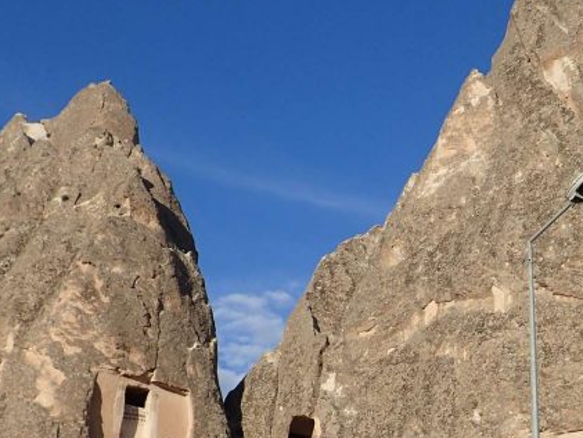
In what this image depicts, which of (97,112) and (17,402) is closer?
(17,402)

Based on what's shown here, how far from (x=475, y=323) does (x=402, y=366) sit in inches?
96.7

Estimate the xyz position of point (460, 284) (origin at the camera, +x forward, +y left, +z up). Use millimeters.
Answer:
(27970, -4107, -1593)

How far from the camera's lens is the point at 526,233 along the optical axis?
27621 mm

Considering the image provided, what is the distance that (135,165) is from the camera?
119ft

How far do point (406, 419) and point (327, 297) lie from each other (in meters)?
9.18

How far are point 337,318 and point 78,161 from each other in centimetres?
931

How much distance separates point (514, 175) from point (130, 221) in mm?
11639

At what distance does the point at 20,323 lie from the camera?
31.9m

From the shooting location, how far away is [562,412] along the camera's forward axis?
24.3m

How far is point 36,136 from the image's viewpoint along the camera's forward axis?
1578 inches

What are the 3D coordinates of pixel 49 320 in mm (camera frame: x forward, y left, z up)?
(31550, 6525, -2766)

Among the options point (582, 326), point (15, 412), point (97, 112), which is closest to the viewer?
point (582, 326)

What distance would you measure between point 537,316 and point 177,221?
15.1m

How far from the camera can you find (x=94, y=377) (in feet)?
102

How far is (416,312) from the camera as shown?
29.3 meters

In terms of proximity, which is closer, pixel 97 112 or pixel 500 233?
pixel 500 233

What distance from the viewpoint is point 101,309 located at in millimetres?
32114

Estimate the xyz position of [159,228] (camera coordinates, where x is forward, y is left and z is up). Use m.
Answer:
(35.14, 3.92, -0.30)

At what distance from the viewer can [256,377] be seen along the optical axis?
3590 centimetres

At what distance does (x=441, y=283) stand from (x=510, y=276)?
6.98ft

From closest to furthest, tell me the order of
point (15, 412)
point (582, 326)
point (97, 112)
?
point (582, 326)
point (15, 412)
point (97, 112)
